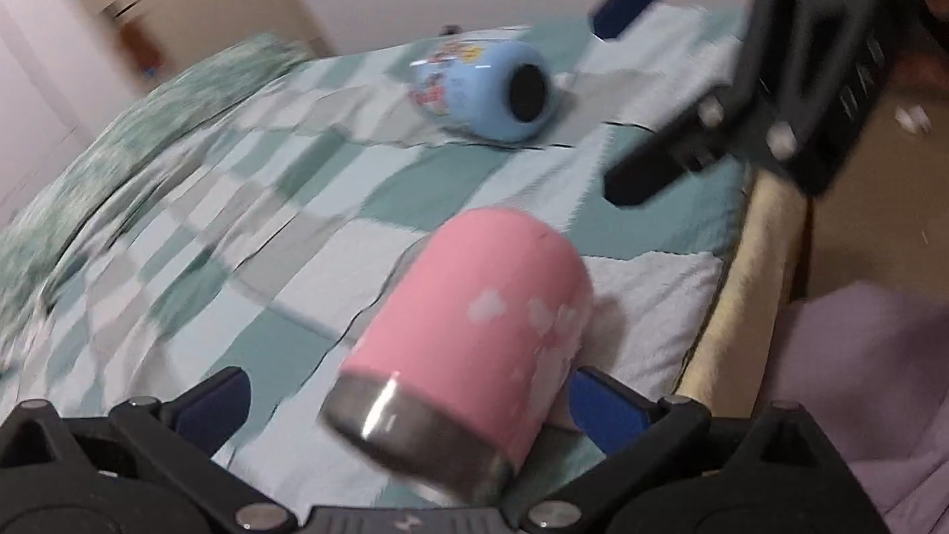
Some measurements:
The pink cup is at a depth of 14.8 cm.
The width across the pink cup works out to 7.0 cm.
